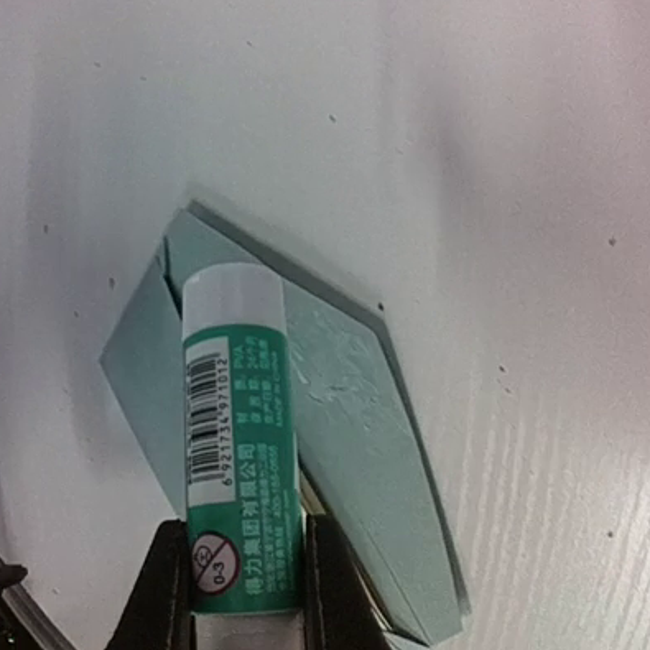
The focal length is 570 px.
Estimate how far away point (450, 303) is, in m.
0.181
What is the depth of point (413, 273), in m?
0.191
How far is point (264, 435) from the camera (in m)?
0.086
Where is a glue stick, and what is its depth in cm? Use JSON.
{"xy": [244, 509], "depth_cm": 8.1}
